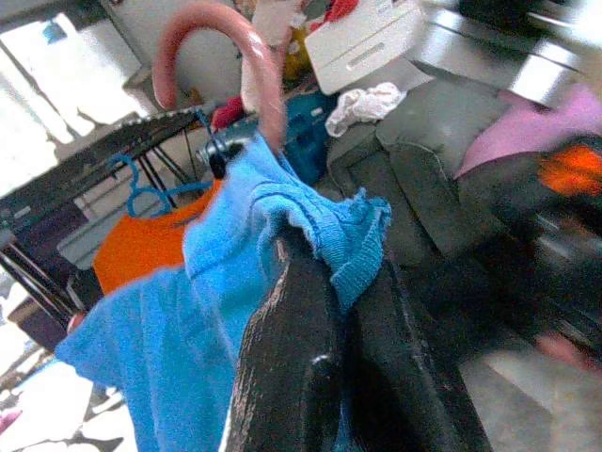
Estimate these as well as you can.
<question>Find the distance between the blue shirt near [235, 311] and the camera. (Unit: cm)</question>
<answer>12.4</answer>
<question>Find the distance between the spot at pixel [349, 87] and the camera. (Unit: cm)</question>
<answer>111.9</answer>
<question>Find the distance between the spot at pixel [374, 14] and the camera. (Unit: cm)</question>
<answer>99.0</answer>
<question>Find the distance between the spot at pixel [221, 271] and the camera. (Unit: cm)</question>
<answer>12.9</answer>
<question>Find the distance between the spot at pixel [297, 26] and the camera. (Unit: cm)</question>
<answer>127.1</answer>
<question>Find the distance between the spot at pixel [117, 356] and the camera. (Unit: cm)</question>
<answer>19.2</answer>
